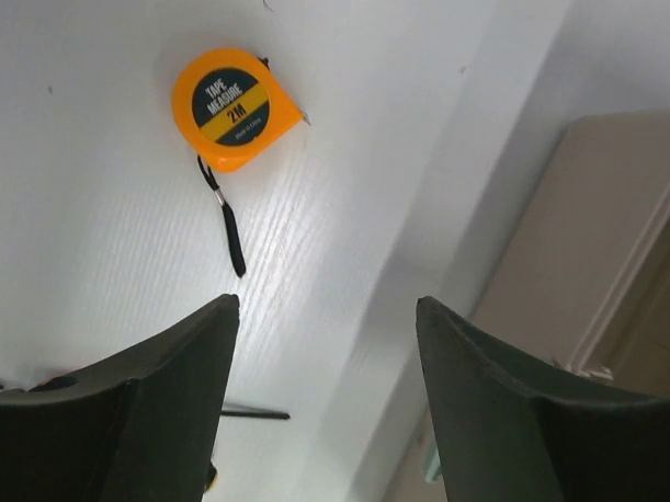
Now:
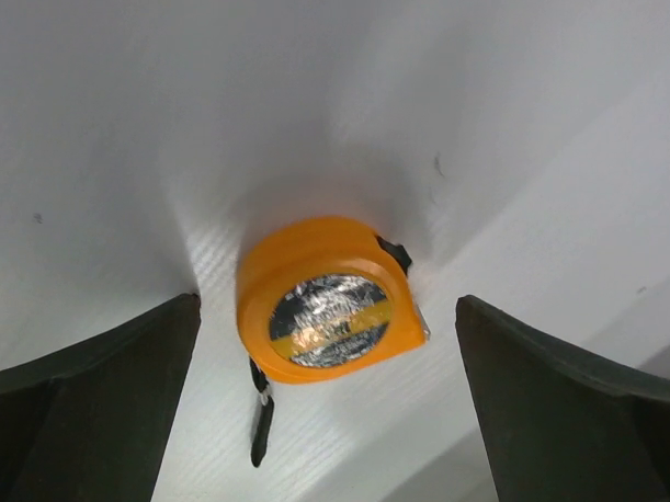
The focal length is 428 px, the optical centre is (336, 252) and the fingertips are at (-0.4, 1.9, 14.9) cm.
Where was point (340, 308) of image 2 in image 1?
[232, 95]
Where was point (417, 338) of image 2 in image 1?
[296, 115]
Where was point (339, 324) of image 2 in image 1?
[237, 107]
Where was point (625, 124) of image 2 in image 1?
out of view
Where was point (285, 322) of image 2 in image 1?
[203, 111]
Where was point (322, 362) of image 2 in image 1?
[238, 141]
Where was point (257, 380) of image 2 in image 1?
[209, 181]
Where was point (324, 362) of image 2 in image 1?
[239, 140]
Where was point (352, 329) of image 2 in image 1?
[247, 110]
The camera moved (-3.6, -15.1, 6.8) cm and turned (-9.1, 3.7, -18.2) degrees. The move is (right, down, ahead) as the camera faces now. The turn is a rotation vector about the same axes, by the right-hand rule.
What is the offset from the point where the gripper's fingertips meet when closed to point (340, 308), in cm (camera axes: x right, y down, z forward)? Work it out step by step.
Match in image 1: (232, 95)
Lens distortion: small
With the camera's turn undone = (232, 95) rotated by (9.1, -3.7, 18.2) degrees = (264, -22)
Parallax in y = -22 - 308 = -330 px
Pixels from centre = -22 - 252 = -274 px
Depth = (focal length * move down - pixels from centre * move ahead) / parallax = (428 * (-15.1) - (-274) * 6.8) / (-330) = (-6462.8 - (-1863.2)) / (-330) = -4599.6 / (-330) = 13.9 cm
Right of the camera = (x - centre x) * depth / focal length = (340 - 336) * 13.9 / 428 = 0.1 cm
Down from the camera = (y - centre y) * depth / focal length = (308 - 252) * 13.9 / 428 = 1.8 cm
Offset = (right, down, depth) - fingertips = (0.1, 1.8, 13.9) - (-0.4, 1.9, 14.9) = (0.5, -0.1, -1.0) cm
Would closing now pinch that exact spot? yes
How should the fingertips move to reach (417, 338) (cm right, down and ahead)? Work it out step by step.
Match in image 1: (296, 115)
Lens distortion: small
With the camera's turn undone = (296, 115) rotated by (9.1, -3.7, 18.2) degrees = (324, 25)
Parallax in y = 25 - 338 = -313 px
Pixels from centre = 25 - 252 = -227 px
Depth = (focal length * move down - pixels from centre * move ahead) / parallax = (428 * (-15.1) - (-227) * 6.8) / (-313) = (-6462.8 - (-1543.6)) / (-313) = -4919.2 / (-313) = 15.7 cm
Right of the camera = (x - centre x) * depth / focal length = (417 - 336) * 15.7 / 428 = 3.0 cm
Down from the camera = (y - centre y) * depth / focal length = (338 - 252) * 15.7 / 428 = 3.2 cm
Offset = (right, down, depth) - fingertips = (3.0, 3.2, 15.7) - (-0.4, 1.9, 14.9) = (3.4, 1.3, 0.8) cm
Would closing now pinch that exact spot? maybe
